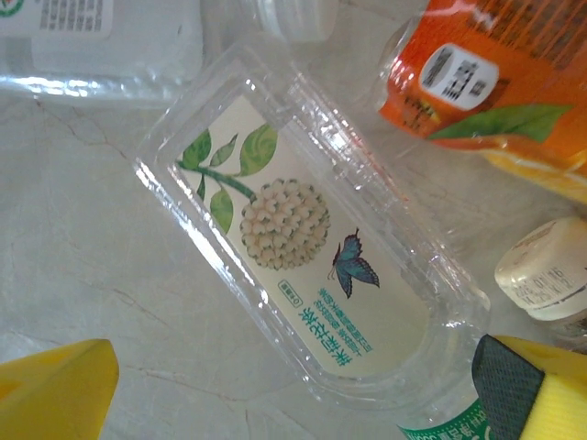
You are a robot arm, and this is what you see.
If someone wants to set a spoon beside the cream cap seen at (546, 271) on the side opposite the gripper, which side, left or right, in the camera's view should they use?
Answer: right
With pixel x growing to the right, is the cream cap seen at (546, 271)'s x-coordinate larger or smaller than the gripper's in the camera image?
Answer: larger
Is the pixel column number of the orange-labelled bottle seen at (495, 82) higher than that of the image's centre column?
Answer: yes
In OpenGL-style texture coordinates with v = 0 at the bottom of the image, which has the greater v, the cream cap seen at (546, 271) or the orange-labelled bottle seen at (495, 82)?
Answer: the orange-labelled bottle
